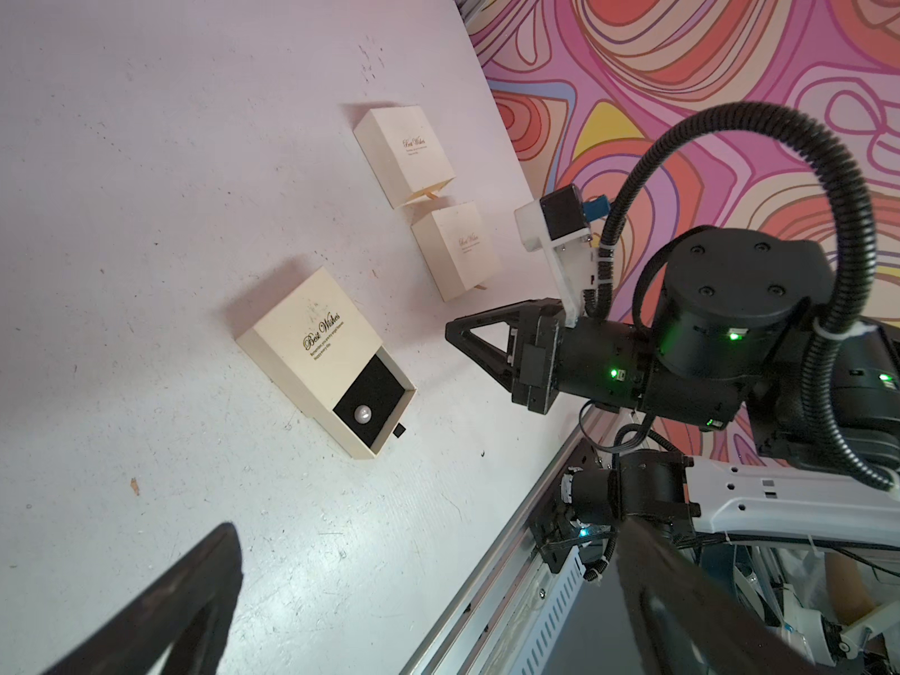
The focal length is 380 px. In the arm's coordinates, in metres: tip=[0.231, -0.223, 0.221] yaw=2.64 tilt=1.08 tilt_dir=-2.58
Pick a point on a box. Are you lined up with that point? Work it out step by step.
Box: at (315, 345)
Spot straight below the gripper: (202, 521)
Offset right in the picture: about 0.043 m
Offset up in the picture: about 0.111 m
Picture right, in the arm's axes = (cos(yaw), sin(yaw)) = (cos(2.64), sin(2.64)) = (-0.877, 0.481)
Picture up, in the arm's axes = (-sin(yaw), cos(yaw)) = (-0.481, -0.877)
Move = offset right * picture right + offset up * picture up = 0.043 * (-0.877, 0.481) + 0.111 * (-0.481, -0.877) = (-0.091, -0.077) m
Goal = tip + move = (0.231, -0.223) + (-0.091, -0.077) = (0.140, -0.300) m
Length of the move = sqrt((-0.091)^2 + (-0.077)^2) = 0.119 m
Lined up (within 0.02 m)? 0.119 >= 0.02, so no
